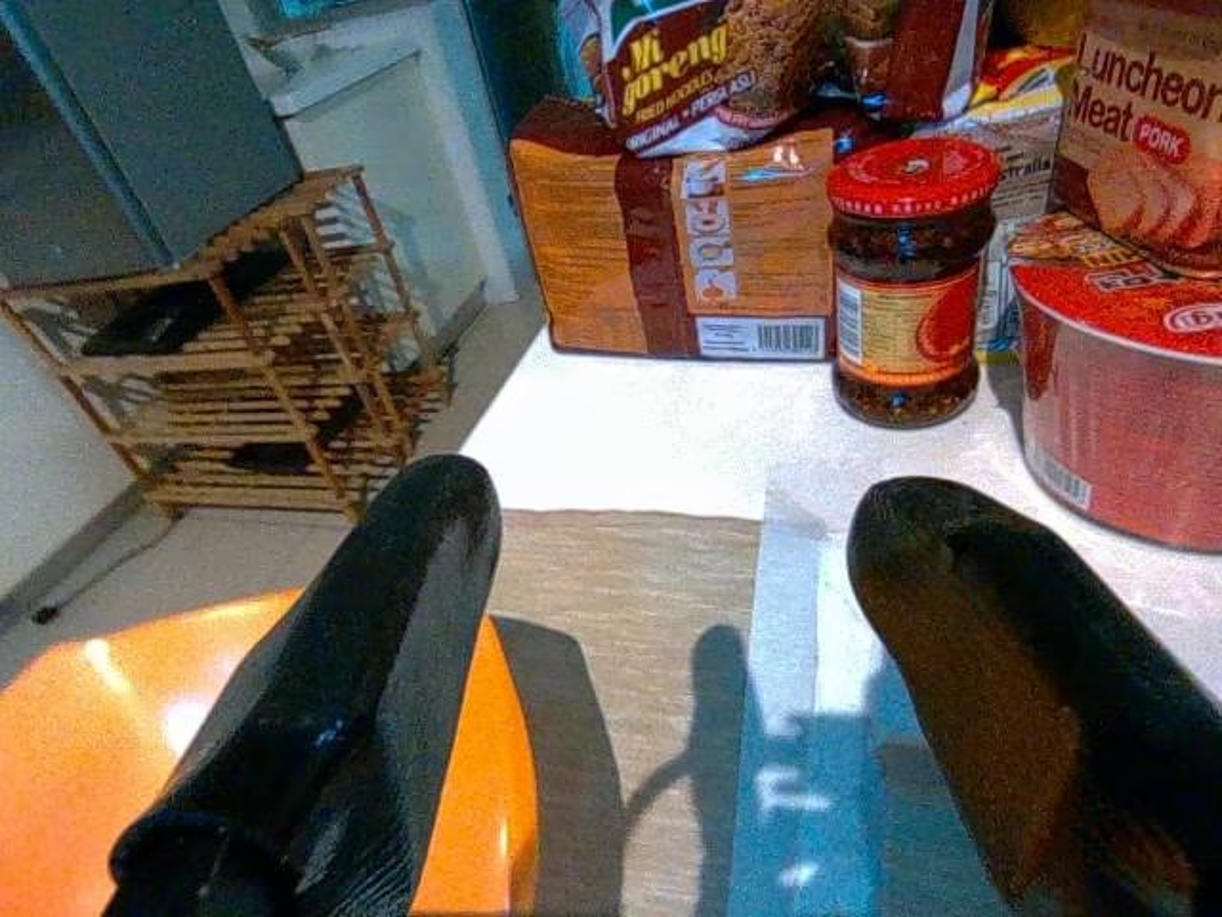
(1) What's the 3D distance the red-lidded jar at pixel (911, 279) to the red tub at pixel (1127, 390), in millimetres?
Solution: Roughly 84 millimetres.
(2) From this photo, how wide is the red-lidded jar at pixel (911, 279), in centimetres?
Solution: About 5.2 centimetres, judging by the image.
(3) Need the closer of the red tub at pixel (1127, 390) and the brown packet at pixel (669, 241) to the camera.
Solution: The red tub is closest.
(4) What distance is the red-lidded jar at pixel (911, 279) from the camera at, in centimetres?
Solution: The depth is 28.3 centimetres.
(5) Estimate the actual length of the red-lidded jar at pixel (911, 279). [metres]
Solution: Best guess, 0.111 metres.
